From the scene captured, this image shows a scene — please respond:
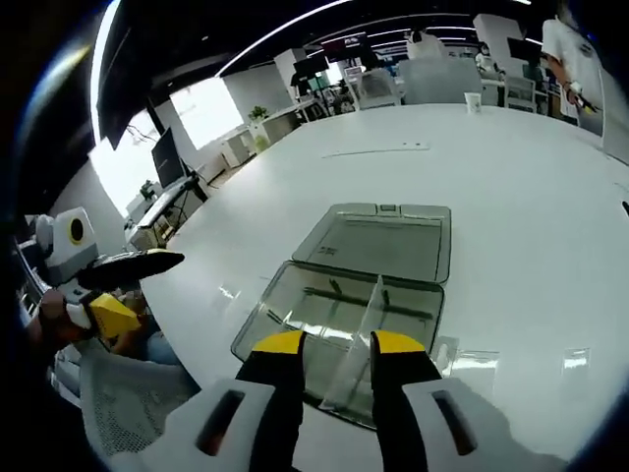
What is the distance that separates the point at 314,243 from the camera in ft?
0.84

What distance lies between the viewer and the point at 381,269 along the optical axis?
0.697ft

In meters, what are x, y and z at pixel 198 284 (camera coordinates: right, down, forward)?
(-0.256, 0.086, 0.332)

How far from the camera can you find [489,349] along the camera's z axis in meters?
0.12

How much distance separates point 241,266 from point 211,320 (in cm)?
10.4

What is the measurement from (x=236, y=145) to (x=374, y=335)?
492.4cm

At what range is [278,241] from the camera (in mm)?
338

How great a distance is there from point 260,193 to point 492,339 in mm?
560

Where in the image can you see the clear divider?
[362, 344]

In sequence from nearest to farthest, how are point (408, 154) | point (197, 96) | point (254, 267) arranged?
point (254, 267) → point (408, 154) → point (197, 96)

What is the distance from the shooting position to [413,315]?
0.18 m

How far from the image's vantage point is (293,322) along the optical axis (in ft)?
0.71

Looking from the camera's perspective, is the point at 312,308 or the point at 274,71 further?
the point at 274,71

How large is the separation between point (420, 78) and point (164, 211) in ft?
4.47

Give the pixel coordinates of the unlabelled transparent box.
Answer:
(334, 295)

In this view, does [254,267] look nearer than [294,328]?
No

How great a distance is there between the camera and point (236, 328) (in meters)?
0.23

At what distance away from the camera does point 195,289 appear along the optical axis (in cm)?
32.3

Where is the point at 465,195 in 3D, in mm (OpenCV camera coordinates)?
(207, -69, 268)
